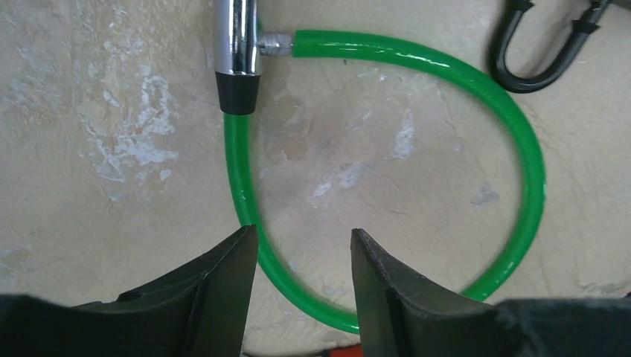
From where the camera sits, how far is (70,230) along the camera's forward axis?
0.189m

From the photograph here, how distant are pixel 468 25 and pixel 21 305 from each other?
19.0 centimetres

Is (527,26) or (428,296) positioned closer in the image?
(428,296)

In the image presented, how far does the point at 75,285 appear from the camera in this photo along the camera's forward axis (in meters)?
0.206

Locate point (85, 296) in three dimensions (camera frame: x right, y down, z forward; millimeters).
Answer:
(-157, 77, 211)

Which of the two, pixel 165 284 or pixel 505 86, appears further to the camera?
pixel 505 86

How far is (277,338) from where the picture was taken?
9.70 inches

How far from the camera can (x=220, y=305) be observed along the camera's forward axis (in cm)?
9.0

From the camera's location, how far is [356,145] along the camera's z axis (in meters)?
0.183

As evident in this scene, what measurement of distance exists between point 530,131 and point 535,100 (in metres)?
0.018

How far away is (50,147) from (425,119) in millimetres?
203

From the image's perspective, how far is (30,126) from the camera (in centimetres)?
16.1

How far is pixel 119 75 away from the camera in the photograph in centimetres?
15.5

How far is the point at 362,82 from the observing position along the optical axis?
0.551 feet

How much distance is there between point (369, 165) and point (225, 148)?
8.2cm

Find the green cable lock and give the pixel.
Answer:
(524,156)

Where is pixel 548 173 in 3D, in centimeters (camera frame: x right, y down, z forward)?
(14.8, -0.5, 20.5)

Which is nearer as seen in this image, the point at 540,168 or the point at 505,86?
the point at 505,86
